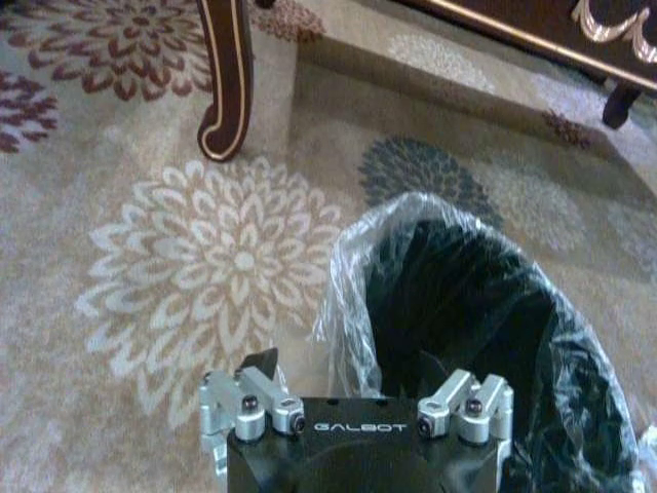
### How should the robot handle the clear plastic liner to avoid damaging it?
Grip it gently by the rim and avoid pulling hard, since thin plastic can tear.

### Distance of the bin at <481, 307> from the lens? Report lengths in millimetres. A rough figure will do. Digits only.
317

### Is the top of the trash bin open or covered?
Open

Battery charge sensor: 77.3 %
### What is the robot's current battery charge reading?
The battery charge reading is 77.3 %.

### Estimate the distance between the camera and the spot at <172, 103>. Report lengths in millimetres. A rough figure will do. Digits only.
712

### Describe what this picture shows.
A robot gripper is over a patterned carpet beside a dark bin lined with clear plastic, with dark, gold-trimmed wooden furniture legs nearby.

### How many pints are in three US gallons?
24 pints

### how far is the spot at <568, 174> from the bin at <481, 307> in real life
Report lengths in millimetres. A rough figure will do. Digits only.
974

